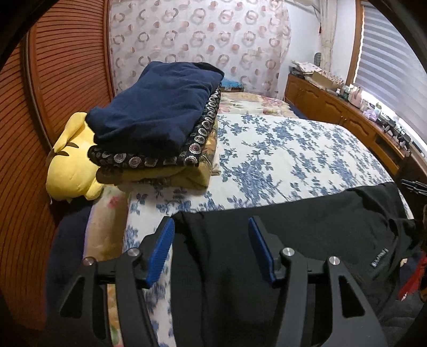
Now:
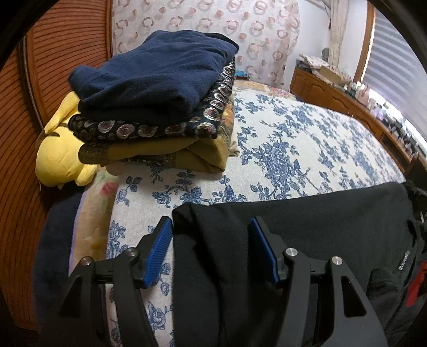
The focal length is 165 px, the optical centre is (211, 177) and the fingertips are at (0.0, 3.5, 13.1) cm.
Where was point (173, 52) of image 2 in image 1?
[166, 90]
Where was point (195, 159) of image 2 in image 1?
[186, 179]
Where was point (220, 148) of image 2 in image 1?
[203, 171]
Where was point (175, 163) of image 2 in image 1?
[171, 183]
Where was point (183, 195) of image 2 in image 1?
[178, 206]
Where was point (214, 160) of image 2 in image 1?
[199, 180]
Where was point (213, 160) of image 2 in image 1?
[198, 180]
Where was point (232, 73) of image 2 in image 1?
[217, 101]
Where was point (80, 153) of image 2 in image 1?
[98, 175]
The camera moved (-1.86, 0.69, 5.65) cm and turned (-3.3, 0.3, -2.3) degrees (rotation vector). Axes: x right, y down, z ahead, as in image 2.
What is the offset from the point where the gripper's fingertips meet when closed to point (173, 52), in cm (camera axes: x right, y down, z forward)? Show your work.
Match in image 1: (166, 90)
Lens distortion: too large to triangulate
Estimated depth ~ 15.7 cm
Right of the camera ~ -4.8 cm
Down from the camera ~ -15.6 cm
Offset = (right, down, depth) - fingertips = (-4.8, -15.6, 15.7) - (0.0, 3.5, 13.1) = (-4.8, -19.1, 2.6) cm
Between the fingers? no
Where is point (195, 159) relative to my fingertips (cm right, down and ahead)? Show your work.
Match in image 1: (186, 179)
Lens distortion: small
With the camera's turn undone = (186, 179) rotated by (3.3, -0.3, 2.3) degrees = (185, 168)
Parallax in x = 185 - 195 = -10 px
Pixels from centre = 185 - 211 = -26 px
Depth = (focal length * move right - pixels from centre * move ahead) / parallax = (165 * (-1.86) - (-26) * 5.65) / (-10) = (-306.9 - (-146.9)) / (-10) = -160 / (-10) = 16.0 cm
Right of the camera = (x - centre x) * depth / focal length = (195 - 211) * 16.0 / 165 = -1.6 cm
Down from the camera = (y - centre y) * depth / focal length = (159 - 177) * 16.0 / 165 = -1.7 cm
Offset = (right, down, depth) - fingertips = (-1.6, -1.7, 16.0) - (0.0, 3.5, 13.1) = (-1.6, -5.2, 2.9) cm
Between the fingers? no
